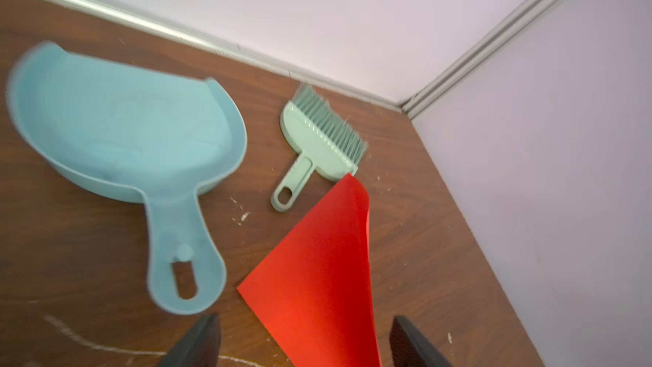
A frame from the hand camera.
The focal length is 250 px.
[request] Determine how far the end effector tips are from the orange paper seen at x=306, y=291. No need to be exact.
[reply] 0.12 meters
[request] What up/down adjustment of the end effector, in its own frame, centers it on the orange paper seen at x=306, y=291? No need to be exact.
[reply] 0.09 meters down
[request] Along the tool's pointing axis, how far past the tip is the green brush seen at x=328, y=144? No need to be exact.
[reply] 0.23 meters
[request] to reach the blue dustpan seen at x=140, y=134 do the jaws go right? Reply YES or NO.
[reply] NO
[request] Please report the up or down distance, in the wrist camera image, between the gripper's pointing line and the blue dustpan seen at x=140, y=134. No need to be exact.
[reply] 0.03 meters up
